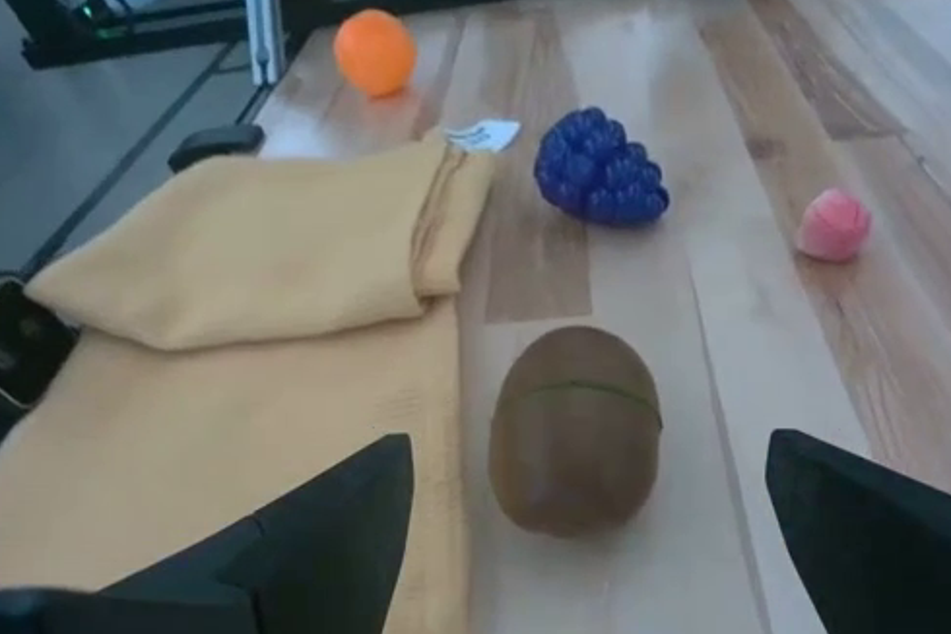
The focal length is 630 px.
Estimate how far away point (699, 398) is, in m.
0.227
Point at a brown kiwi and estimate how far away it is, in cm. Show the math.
Pixel: (579, 425)
Opposite edges: (568, 536), (581, 327)
Apparent span = sqrt((581 - 568)^2 + (536 - 327)^2) = 209 px
Actual span: about 6.2 cm
Distance from the camera = focal length * actual span / apparent span = 630 * 6.2 / 209 = 18.7 cm
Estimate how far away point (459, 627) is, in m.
0.175
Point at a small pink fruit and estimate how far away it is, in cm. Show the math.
Pixel: (835, 225)
Opposite edges: (818, 259), (850, 196)
Apparent span = sqrt((850 - 818)^2 + (259 - 196)^2) = 71 px
Actual span: about 2.7 cm
Distance from the camera = focal length * actual span / apparent span = 630 * 2.7 / 71 = 24.0 cm
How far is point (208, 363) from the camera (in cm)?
26.5
